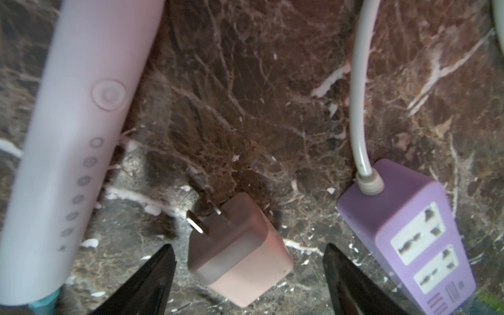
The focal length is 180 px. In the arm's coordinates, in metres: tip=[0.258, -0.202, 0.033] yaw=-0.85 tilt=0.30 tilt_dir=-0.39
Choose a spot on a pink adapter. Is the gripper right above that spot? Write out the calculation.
Pink adapter: pixel (239, 251)
Going straight down, the gripper lands at: (247, 252)
Gap right in the image ≈ -0.006 m
Gap up in the image ≈ 0.011 m
Image right, in the arm's axes = (cos(yaw), sin(yaw)) = (cos(-0.85), sin(-0.85)) = (0.660, -0.751)
Image up, in the arm's axes = (-sin(yaw), cos(yaw)) = (0.751, 0.660)
Move = gap right · image right + gap up · image up = -0.006 · (0.660, -0.751) + 0.011 · (0.751, 0.660) = (0.004, 0.012) m
Goal = tip + move = (0.258, -0.202) + (0.004, 0.012) = (0.262, -0.190) m
Length of the move = √(0.004² + 0.012²) = 0.013 m
Lined up (within 0.02 m)? 0.013 < 0.02, so yes
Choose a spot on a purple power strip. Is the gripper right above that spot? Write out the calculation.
Purple power strip: pixel (409, 231)
Going straight down, the gripper lands at: (247, 252)
Gap right in the image ≈ 0.095 m
Gap up in the image ≈ 0.003 m
Image right, in the arm's axes = (cos(yaw), sin(yaw)) = (cos(-0.85), sin(-0.85)) = (0.660, -0.751)
Image up, in the arm's axes = (-sin(yaw), cos(yaw)) = (0.751, 0.660)
Move = gap right · image right + gap up · image up = 0.095 · (0.660, -0.751) + 0.003 · (0.751, 0.660) = (0.065, -0.069) m
Goal = tip + move = (0.258, -0.202) + (0.065, -0.069) = (0.323, -0.271) m
Length of the move = √(0.065² + (-0.069)²) = 0.095 m
Lined up (within 0.02 m)? 0.095 ≥ 0.02, so no
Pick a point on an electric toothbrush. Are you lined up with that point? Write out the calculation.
Electric toothbrush: pixel (68, 136)
Going straight down, the gripper lands at: (247, 252)
Gap right in the image ≈ -0.062 m
Gap up in the image ≈ 0.064 m
Image right, in the arm's axes = (cos(yaw), sin(yaw)) = (cos(-0.85), sin(-0.85)) = (0.660, -0.751)
Image up, in the arm's axes = (-sin(yaw), cos(yaw)) = (0.751, 0.660)
Move = gap right · image right + gap up · image up = -0.062 · (0.660, -0.751) + 0.064 · (0.751, 0.660) = (0.007, 0.089) m
Goal = tip + move = (0.258, -0.202) + (0.007, 0.089) = (0.265, -0.113) m
Length of the move = √(0.007² + 0.089²) = 0.089 m
Lined up (within 0.02 m)? 0.089 ≥ 0.02, so no
